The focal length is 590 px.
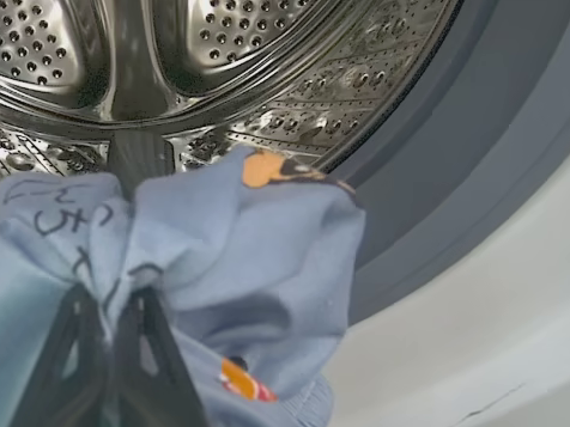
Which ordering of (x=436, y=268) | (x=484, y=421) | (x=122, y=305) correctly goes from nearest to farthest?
(x=122, y=305)
(x=436, y=268)
(x=484, y=421)

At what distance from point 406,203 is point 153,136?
1.060 ft

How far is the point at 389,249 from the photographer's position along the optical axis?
8.98 inches

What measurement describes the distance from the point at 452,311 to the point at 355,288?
1.79 inches

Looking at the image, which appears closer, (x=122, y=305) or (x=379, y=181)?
(x=122, y=305)

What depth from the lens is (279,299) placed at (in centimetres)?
12.7

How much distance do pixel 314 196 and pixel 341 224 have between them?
0.043 ft

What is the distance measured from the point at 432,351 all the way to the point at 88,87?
0.372 meters

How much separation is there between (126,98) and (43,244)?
0.450m

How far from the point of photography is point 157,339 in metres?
0.090

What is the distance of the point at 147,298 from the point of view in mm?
98

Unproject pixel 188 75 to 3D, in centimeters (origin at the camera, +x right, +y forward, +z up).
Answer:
(-8.4, 52.5, 12.2)

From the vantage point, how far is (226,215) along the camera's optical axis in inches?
4.32

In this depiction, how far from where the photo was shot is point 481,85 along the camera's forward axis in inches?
8.20

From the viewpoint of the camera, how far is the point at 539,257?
0.804ft

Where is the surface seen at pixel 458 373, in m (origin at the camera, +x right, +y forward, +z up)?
(0.071, 0.282, -0.069)

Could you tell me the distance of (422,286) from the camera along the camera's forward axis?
247 millimetres

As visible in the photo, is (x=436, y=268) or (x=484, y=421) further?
(x=484, y=421)

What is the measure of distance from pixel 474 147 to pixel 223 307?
0.122 metres

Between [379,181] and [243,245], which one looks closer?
[243,245]

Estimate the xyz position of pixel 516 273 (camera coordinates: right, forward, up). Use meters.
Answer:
(0.083, 0.249, -0.022)

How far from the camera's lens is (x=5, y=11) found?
448 millimetres

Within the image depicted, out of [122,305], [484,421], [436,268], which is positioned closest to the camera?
[122,305]
